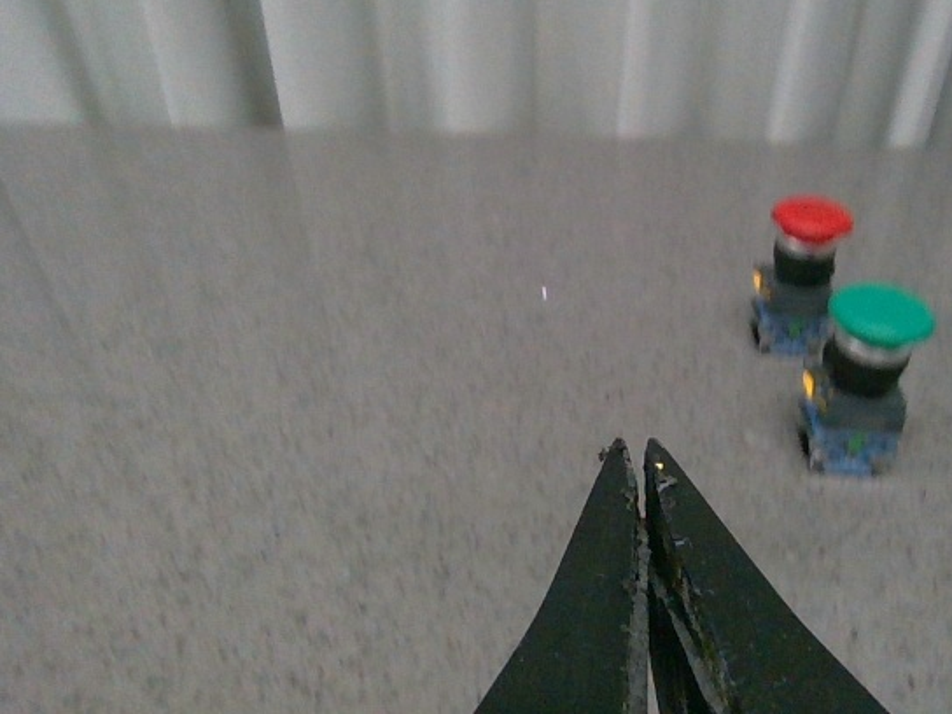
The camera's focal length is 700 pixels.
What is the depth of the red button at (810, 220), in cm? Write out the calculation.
True span ≈ 3.6 cm
Opposite edges: (776, 220), (853, 220)
Span in pixels = 853 - 776 = 77 px
Distance from the camera = focal length * true span / span in pixels = 700 * 3.6 / 77 = 32.7 cm
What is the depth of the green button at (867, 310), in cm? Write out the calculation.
True span ≈ 3.7 cm
Opposite edges: (832, 299), (932, 332)
Span in pixels = sqrt((932 - 832)^2 + (332 - 299)^2) = 105 px
Distance from the camera = focal length * true span / span in pixels = 700 * 3.7 / 105 = 24.7 cm
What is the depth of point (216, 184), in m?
0.55
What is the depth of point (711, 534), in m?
0.08
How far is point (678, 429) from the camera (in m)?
0.31
